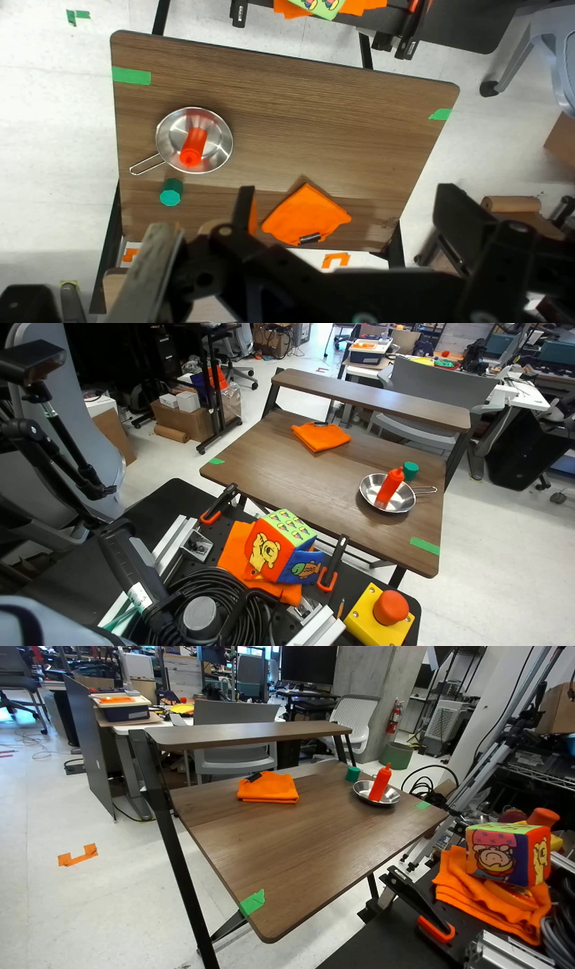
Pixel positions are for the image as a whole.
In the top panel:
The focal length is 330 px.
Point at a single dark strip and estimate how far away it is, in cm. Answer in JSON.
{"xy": [310, 238], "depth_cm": 79.0}
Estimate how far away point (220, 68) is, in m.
0.562
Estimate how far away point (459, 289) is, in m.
0.090
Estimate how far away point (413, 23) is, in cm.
55.0
